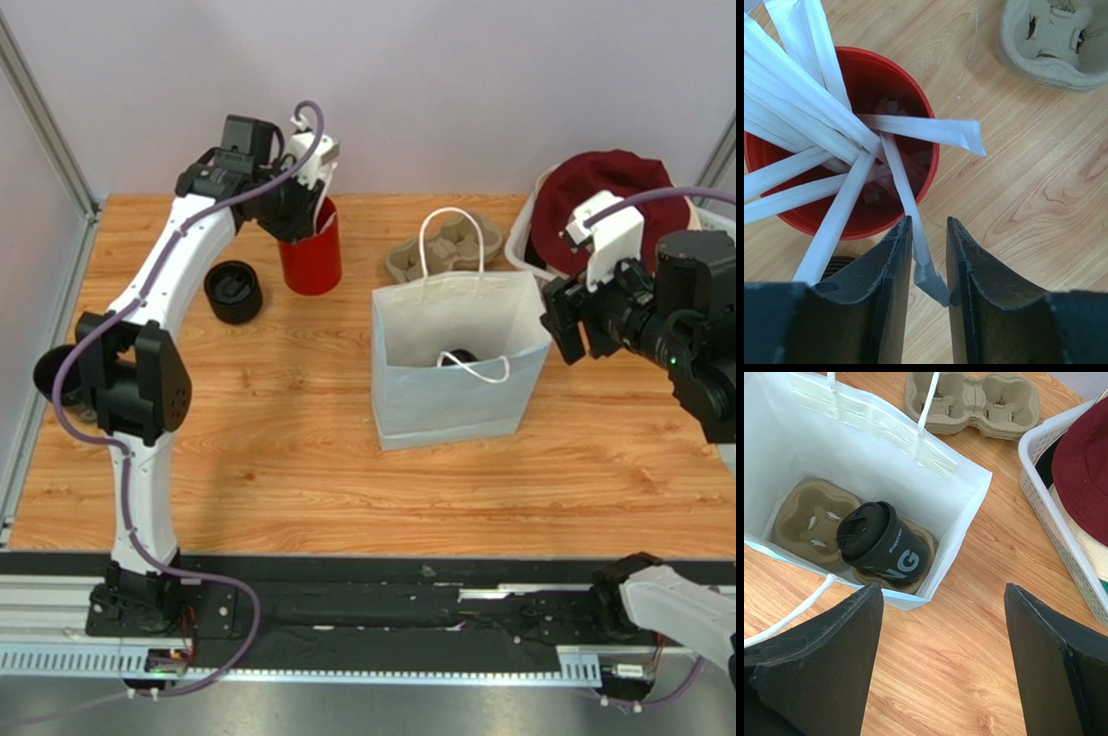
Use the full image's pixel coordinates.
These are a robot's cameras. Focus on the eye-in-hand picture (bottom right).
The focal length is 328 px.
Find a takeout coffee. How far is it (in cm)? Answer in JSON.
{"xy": [880, 542], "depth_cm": 36.7}
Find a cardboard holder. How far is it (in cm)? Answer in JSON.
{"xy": [809, 519], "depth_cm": 47.6}
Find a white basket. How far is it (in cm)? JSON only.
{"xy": [1069, 540], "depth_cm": 43.2}
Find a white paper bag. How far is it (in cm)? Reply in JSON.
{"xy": [748, 433], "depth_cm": 29.1}
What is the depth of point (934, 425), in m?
0.484
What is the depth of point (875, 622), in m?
0.133
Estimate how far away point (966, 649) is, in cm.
48.6
